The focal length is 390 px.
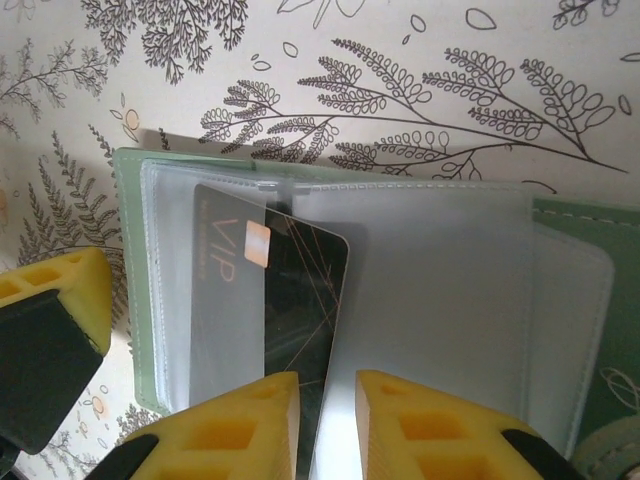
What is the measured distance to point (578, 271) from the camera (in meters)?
0.075

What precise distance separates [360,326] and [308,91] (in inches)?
2.47

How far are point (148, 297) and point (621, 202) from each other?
14.7 centimetres

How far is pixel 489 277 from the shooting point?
8.1 centimetres

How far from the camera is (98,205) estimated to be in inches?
6.38

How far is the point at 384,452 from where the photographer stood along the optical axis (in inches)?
2.30

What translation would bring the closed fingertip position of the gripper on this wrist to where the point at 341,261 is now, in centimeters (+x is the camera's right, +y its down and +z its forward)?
(0.3, -3.0, 0.3)

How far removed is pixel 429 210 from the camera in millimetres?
85

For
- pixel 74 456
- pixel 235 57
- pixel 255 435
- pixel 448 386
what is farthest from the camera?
pixel 74 456

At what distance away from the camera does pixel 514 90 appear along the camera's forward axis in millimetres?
79

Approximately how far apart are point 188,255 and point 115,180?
1.96 inches

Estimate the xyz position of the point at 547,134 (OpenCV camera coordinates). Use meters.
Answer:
(0.045, -0.021, 0.078)

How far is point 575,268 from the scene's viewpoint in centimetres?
7.5

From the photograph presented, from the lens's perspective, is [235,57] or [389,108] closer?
[389,108]

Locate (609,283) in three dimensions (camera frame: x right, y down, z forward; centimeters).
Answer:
(5.6, 0.9, 7.5)

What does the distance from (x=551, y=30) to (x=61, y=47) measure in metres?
0.174

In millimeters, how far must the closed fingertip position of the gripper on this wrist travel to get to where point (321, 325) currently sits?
16

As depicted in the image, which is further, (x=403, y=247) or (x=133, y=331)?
(x=133, y=331)

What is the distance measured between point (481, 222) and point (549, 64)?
0.109 feet

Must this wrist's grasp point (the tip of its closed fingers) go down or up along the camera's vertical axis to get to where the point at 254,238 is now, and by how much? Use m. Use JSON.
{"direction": "up", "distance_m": 0.036}

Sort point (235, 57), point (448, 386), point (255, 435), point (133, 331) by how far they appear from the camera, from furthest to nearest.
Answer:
1. point (133, 331)
2. point (235, 57)
3. point (448, 386)
4. point (255, 435)

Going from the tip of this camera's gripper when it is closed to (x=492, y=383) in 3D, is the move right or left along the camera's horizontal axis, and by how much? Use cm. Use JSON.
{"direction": "right", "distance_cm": 3.5}

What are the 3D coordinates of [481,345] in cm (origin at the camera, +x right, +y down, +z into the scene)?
(3.4, 2.3, 8.4)

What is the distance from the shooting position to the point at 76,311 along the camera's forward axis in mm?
130

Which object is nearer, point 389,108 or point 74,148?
point 389,108

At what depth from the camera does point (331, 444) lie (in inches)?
4.41

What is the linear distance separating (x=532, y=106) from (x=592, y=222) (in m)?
0.026
